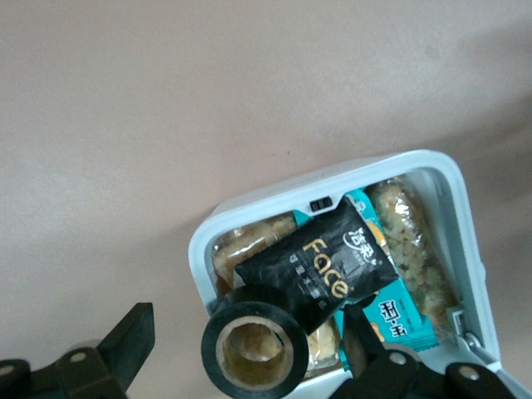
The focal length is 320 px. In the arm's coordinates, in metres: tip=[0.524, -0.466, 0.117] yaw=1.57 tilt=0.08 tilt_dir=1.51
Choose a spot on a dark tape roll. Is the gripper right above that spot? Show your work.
Dark tape roll: pixel (241, 377)
Going straight down, the gripper lands at: (248, 324)
Gap right in the image: about -0.004 m
Gap up in the image: about -0.020 m
Image right, in the arm's axes = (cos(yaw), sin(yaw)) = (cos(1.57), sin(1.57)) = (0.001, 1.000)
Image up, in the arm's axes = (-sin(yaw), cos(yaw)) = (-1.000, 0.001)
Move = gap right * image right + gap up * image up = -0.004 * (0.001, 1.000) + (-0.020) * (-1.000, 0.001) = (0.020, -0.004) m
Target = tip + move = (0.524, -0.466) + (0.020, -0.004) = (0.544, -0.470) m
Distance to move = sqrt(0.020^2 + (-0.004)^2) = 0.02040 m
Lined up (within 0.02 m)? 0.02040 >= 0.02, so no
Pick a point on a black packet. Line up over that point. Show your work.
Black packet: pixel (331, 261)
Going straight down, the gripper lands at: (248, 324)
Gap right in the image: about 0.044 m
Gap up in the image: about 0.030 m
Image right, in the arm's axes = (cos(yaw), sin(yaw)) = (cos(1.57), sin(1.57)) = (0.001, 1.000)
Image up, in the arm's axes = (-sin(yaw), cos(yaw)) = (-1.000, 0.001)
Move = gap right * image right + gap up * image up = 0.044 * (0.001, 1.000) + 0.030 * (-1.000, 0.001) = (-0.030, 0.044) m
Target = tip + move = (0.524, -0.466) + (-0.030, 0.044) = (0.494, -0.422) m
Distance to move = sqrt((-0.030)^2 + 0.044^2) = 0.053 m
Lined up already (within 0.02 m)? 0.053 >= 0.02, so no
